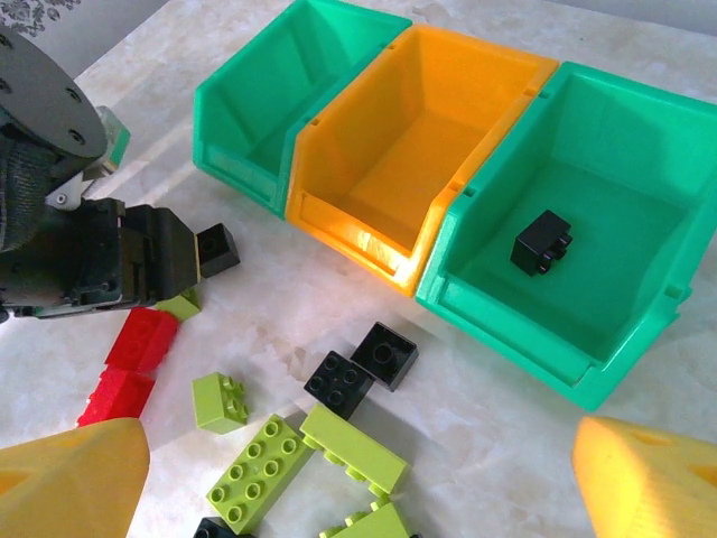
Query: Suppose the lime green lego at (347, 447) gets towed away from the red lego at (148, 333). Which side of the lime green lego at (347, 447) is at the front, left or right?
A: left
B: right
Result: B
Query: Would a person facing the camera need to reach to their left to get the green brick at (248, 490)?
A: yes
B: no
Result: B
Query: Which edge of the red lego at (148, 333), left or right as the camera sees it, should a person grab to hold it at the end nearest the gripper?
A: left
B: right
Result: B
